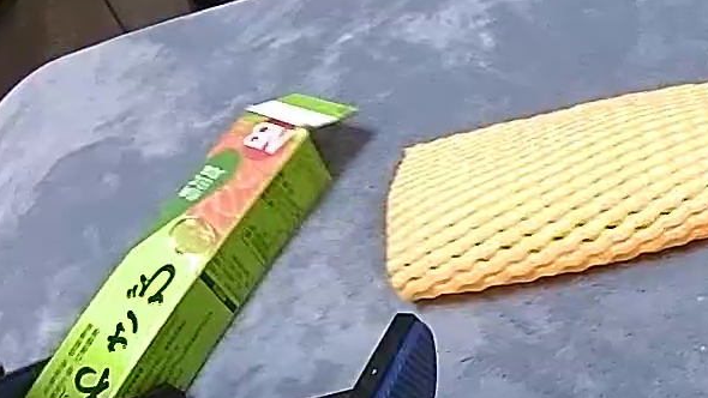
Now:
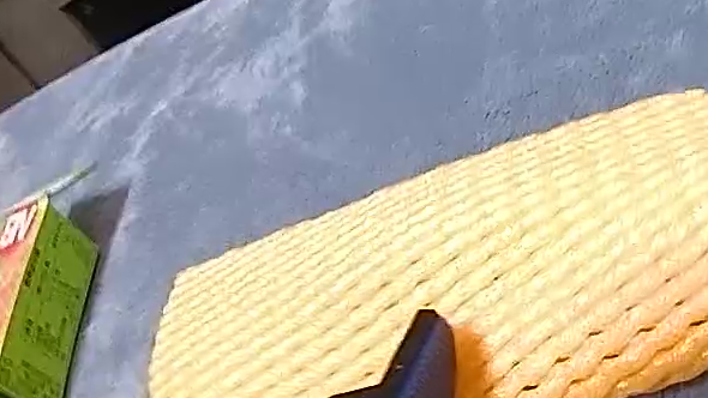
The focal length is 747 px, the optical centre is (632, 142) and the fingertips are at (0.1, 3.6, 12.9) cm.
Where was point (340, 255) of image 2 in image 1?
[555, 139]
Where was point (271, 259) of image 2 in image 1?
[495, 140]
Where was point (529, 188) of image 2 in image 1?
[697, 113]
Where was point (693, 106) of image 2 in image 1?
out of view
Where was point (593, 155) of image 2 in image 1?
out of view
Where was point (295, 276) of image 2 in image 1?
[518, 152]
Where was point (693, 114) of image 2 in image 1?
out of view
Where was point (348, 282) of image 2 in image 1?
[569, 147]
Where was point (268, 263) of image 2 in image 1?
[492, 142]
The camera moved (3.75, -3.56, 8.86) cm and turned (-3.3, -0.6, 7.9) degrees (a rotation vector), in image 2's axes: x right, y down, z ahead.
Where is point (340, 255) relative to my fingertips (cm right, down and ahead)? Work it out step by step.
In image 1: (555, 139)
Lens distortion: too large to triangulate
Estimated depth ≈ 14.0 cm
Right of the camera ≈ -5.8 cm
Down from the camera ≈ 2.3 cm
Offset = (right, down, depth) − fingertips = (-5.8, 2.3, 14.0) − (0.1, 3.6, 12.9) = (-5.9, -1.3, 1.1) cm
Between the fingers? no
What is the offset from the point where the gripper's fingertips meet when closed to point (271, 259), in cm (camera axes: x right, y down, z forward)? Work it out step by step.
In image 1: (495, 140)
Lens distortion: too large to triangulate
Estimated depth ≈ 14.6 cm
Right of the camera ≈ -7.8 cm
Down from the camera ≈ 2.5 cm
Offset = (right, down, depth) − fingertips = (-7.8, 2.5, 14.6) − (0.1, 3.6, 12.9) = (-7.9, -1.1, 1.7) cm
Between the fingers? no
